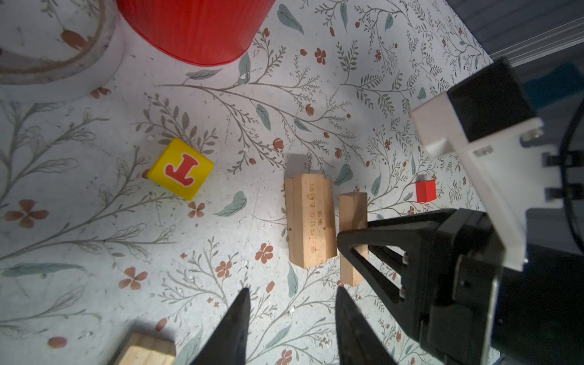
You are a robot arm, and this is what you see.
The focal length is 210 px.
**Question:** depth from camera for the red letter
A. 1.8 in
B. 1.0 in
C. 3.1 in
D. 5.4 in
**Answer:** D

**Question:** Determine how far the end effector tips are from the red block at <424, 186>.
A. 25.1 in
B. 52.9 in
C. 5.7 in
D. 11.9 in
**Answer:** D

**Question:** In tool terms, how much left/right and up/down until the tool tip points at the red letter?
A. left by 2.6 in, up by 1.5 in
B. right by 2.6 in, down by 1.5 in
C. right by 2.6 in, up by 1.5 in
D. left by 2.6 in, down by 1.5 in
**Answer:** A

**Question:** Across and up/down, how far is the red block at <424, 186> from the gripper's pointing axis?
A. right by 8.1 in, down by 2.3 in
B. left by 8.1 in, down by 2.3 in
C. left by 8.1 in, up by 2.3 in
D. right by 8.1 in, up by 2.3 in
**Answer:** A

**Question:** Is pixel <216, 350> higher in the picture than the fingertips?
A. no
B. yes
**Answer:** A

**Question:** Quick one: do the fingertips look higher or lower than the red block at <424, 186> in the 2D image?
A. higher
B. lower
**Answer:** B

